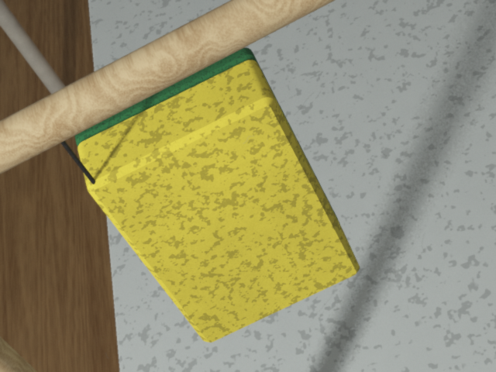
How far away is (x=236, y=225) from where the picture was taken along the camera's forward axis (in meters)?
0.39

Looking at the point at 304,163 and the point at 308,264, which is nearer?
the point at 304,163

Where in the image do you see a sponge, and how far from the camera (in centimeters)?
(218, 198), 37.5 centimeters

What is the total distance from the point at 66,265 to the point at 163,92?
1.39 m

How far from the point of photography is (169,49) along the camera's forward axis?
326mm

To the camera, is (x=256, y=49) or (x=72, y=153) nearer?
(x=72, y=153)

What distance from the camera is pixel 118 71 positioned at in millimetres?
327

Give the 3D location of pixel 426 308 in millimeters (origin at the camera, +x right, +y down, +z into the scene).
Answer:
(101, 69, 623)

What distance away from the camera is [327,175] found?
711 millimetres

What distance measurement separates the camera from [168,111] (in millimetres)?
365

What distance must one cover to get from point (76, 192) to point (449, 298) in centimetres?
126.6

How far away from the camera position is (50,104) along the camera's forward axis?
12.96 inches

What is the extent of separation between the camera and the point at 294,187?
38.2cm

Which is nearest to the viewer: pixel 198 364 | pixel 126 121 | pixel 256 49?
pixel 126 121

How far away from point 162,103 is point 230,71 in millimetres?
25

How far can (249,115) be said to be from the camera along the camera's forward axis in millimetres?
353

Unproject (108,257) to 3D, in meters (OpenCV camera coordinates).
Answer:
(-0.217, 0.111, 1.705)

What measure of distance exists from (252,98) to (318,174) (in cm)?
36.3
